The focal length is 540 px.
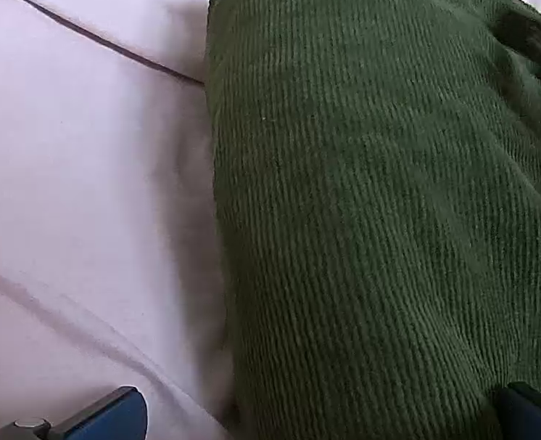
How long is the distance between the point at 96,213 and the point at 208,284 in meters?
0.052

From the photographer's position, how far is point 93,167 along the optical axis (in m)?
0.217

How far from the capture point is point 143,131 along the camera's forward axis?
0.798 ft

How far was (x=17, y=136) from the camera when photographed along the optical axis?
0.675 feet

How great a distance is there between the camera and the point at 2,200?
18.5 centimetres

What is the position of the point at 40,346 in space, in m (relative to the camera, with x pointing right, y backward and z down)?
(-0.073, -0.157, 0.038)

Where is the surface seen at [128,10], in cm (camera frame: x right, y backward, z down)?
(-8.3, -28.9, -12.1)

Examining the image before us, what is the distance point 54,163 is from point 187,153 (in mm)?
65

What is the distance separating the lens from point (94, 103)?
0.783 ft

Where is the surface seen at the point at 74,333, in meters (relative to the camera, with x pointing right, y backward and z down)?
(-0.064, -0.165, 0.036)

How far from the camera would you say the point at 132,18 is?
0.288 meters

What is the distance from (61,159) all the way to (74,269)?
2.12 inches

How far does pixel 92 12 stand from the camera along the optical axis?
0.895 ft

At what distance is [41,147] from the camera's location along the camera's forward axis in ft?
0.684

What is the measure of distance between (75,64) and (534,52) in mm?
206

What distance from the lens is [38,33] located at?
0.244 metres
